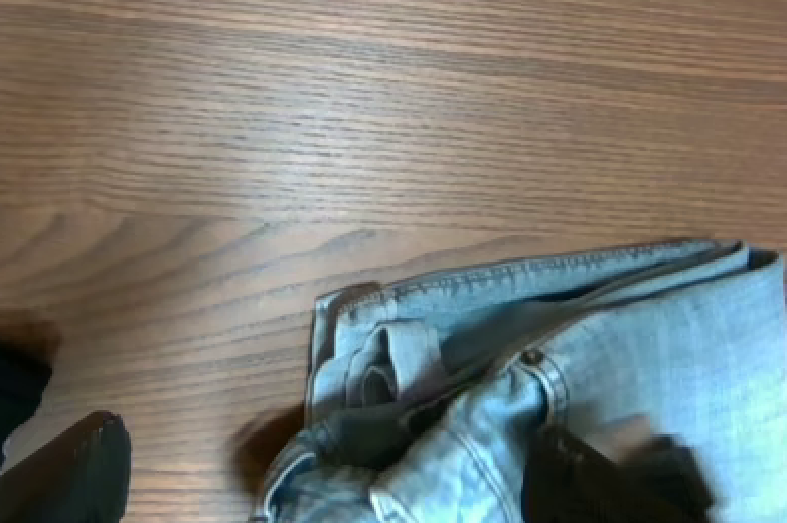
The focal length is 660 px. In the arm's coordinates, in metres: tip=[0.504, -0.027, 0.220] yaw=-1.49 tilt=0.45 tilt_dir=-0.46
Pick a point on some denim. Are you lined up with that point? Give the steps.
Denim: pixel (423, 497)
Going straight down, the gripper lands at: (215, 251)
Offset right in the picture ≈ 0.073 m
Offset up in the picture ≈ -0.086 m
Picture right, in the arm's axes = (cos(yaw), sin(yaw)) = (cos(-1.49), sin(-1.49)) = (0.081, -0.997)
Picture up, in the arm's axes = (-sin(yaw), cos(yaw)) = (0.997, 0.081)
Move = offset right * picture right + offset up * picture up = 0.073 * (0.081, -0.997) + (-0.086) * (0.997, 0.081) = (-0.080, -0.080) m
Goal = tip + move = (0.504, -0.027) + (-0.080, -0.080) = (0.424, -0.107) m
Length of the move = sqrt((-0.080)^2 + (-0.080)^2) = 0.113 m
Lined up (within 0.02 m)? 0.113 >= 0.02, so no
